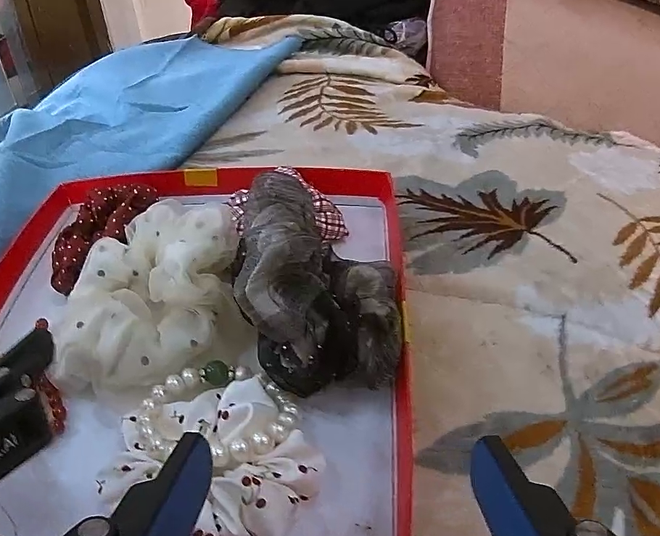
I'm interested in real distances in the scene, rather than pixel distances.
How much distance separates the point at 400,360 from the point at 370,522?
0.238 ft

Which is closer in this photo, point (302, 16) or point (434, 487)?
point (434, 487)

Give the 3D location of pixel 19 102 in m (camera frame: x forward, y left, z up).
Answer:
(0.808, 0.720, 0.412)

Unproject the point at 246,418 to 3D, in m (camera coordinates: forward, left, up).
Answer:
(0.162, 0.033, -0.057)

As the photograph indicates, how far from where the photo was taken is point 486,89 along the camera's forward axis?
1.665ft

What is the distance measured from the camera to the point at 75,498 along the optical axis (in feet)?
0.530

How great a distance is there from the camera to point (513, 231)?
29.6 centimetres

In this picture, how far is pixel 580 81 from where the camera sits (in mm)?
444

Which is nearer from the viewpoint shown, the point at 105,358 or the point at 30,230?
the point at 105,358

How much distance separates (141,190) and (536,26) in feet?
1.550

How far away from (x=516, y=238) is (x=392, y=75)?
31.7 cm

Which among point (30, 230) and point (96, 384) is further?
point (30, 230)

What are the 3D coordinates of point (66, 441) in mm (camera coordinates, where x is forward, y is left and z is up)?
(182, 133, -82)

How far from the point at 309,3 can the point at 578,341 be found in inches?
23.30

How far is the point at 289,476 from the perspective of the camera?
0.490ft

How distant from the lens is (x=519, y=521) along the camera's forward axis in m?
0.073

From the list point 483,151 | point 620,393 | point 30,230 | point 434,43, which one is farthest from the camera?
point 434,43

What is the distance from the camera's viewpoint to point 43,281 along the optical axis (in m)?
0.267

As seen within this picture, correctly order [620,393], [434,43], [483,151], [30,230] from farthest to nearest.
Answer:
[434,43], [483,151], [30,230], [620,393]

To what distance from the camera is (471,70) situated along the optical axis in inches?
19.95

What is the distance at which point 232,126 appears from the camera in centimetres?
43.8

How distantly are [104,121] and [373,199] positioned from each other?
371 mm

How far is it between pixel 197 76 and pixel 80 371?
1.458 ft
